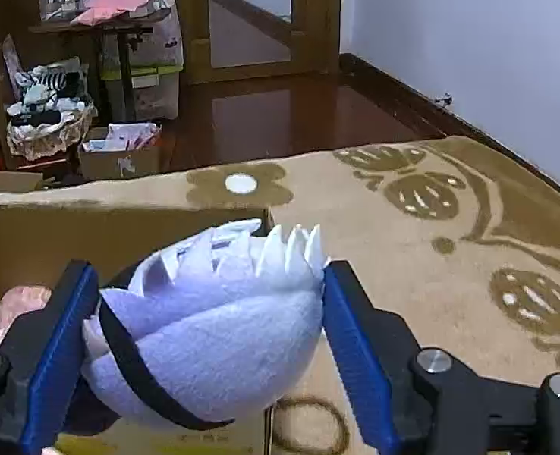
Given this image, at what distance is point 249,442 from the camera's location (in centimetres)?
21.0

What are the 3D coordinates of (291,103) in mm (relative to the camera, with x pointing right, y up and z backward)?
(57, 538, -2000)

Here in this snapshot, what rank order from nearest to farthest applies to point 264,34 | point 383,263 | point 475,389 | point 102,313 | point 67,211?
point 475,389, point 102,313, point 67,211, point 383,263, point 264,34

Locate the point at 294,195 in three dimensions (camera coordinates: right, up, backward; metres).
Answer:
(0.015, 0.035, -0.511)

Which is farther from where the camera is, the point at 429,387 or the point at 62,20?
the point at 62,20

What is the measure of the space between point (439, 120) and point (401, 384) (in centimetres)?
178.4

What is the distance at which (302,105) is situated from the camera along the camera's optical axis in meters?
1.985

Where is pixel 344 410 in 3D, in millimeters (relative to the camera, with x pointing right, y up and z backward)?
(46, -125, -300)

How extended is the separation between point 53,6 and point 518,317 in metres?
1.397

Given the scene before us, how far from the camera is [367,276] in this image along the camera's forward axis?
40.6 cm

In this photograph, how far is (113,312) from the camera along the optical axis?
98mm

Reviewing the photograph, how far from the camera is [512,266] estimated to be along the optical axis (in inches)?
16.41

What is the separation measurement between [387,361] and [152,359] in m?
0.050

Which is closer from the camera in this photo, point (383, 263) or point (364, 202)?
point (383, 263)

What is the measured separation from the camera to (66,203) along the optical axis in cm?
29.1

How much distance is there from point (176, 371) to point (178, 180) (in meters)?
0.448

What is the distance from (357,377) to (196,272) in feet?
0.135

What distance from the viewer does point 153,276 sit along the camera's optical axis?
0.101 meters

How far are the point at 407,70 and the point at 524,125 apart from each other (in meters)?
0.672

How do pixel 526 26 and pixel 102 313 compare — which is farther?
pixel 526 26

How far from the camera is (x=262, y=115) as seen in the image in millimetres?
1892

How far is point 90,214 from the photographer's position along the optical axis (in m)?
0.297

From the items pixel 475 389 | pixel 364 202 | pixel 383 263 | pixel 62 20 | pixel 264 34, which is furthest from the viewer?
pixel 264 34
